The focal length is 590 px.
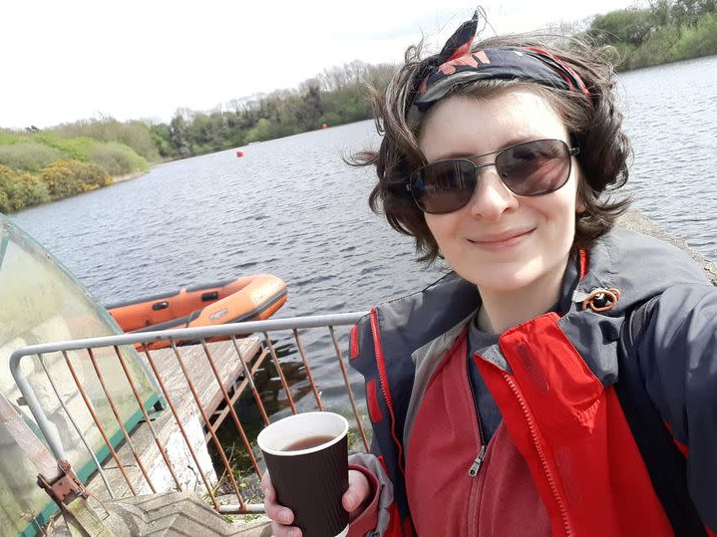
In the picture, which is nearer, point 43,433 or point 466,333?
point 466,333

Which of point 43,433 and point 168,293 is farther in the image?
point 168,293

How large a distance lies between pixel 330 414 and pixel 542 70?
0.92 metres

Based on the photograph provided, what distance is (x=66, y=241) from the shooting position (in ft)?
94.4

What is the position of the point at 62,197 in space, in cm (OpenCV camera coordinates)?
(-2949, -705, 5929)

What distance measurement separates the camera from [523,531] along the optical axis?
120 centimetres

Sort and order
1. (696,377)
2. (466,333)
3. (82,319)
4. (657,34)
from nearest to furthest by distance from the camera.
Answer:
1. (696,377)
2. (466,333)
3. (82,319)
4. (657,34)

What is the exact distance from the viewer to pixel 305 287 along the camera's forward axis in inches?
574

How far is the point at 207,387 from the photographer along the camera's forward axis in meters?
6.99

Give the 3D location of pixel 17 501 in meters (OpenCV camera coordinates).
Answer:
(-2.24, 1.53, 3.91)

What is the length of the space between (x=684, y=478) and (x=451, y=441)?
48 centimetres

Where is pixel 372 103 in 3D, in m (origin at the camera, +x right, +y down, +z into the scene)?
(0.04, -0.46, 1.65)

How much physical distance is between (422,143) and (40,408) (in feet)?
12.2

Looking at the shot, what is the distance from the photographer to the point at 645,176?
53.5 feet

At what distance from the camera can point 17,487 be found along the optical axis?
3.93 meters

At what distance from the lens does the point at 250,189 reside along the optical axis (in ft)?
112

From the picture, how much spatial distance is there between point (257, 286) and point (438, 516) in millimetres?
9651

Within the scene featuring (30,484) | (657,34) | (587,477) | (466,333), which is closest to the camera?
(587,477)

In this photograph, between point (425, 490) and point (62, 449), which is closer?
point (425, 490)

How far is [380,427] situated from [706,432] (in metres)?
0.82

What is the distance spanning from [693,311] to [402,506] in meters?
0.96

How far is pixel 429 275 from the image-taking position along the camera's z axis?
42.0ft

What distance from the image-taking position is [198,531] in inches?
120
